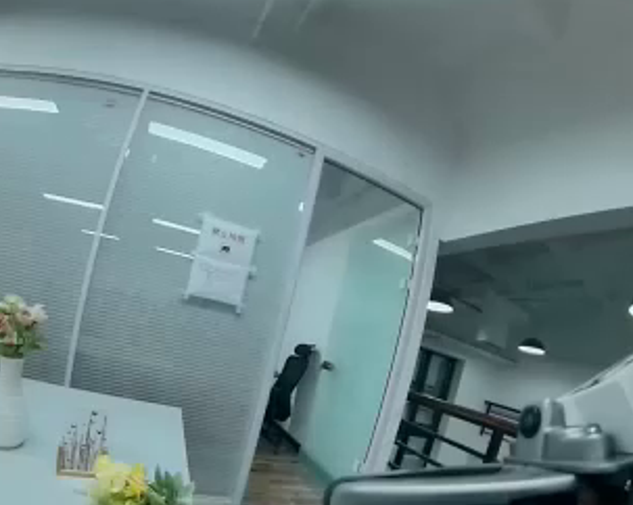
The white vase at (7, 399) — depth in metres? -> That's 0.4 m.
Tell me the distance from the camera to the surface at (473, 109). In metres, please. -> Its depth is about 2.7 m.
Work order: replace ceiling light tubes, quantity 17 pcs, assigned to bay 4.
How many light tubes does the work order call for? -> 17 pcs
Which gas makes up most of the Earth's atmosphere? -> Nitrogen
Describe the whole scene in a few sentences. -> The view is a tilted look at an indoor office space with a glass partition and an open doorway leading to a room with an office chair. A table with flowers and a small decoration stands at the lower left, and a paper notice is fixed to the glass. Part of a metallic device shows at the lower right, with hanging lamps and a railing behind it.
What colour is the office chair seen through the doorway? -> The office chair is black.
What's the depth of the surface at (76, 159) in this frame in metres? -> About 1.5 m.
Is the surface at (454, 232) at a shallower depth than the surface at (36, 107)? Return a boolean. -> false
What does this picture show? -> It shows an office interior with a glass-walled room, a table decorated with flowers, and part of a mechanical device in the foreground.
